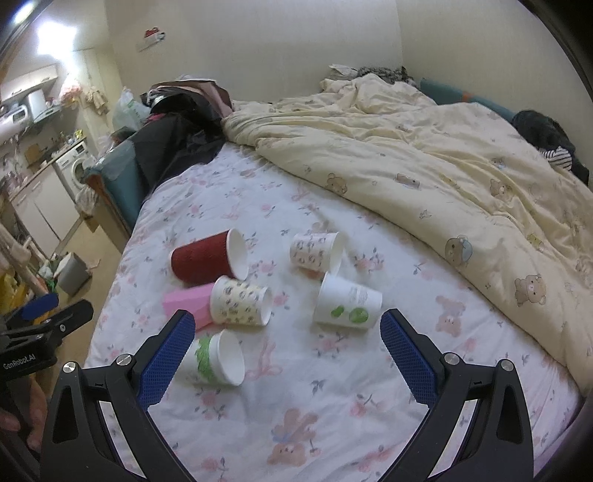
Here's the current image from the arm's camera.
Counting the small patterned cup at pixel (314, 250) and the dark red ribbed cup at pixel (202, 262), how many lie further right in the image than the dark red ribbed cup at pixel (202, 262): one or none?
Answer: One
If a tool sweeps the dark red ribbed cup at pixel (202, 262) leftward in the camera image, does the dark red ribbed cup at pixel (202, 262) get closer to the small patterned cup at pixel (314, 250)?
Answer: No
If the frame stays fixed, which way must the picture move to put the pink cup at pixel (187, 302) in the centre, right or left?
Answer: Right
